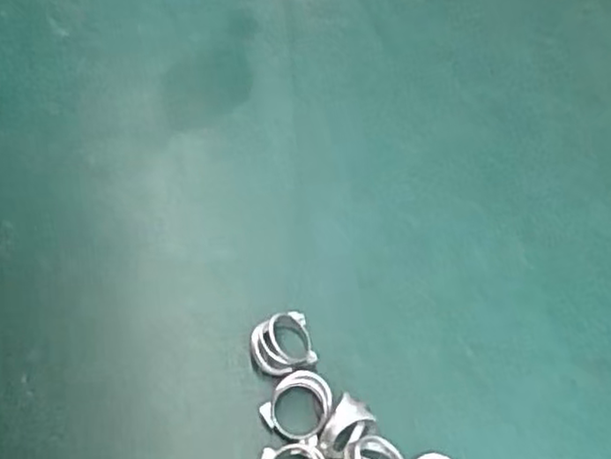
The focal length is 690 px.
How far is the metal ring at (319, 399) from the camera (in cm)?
25.5
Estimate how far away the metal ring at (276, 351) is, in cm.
27.1
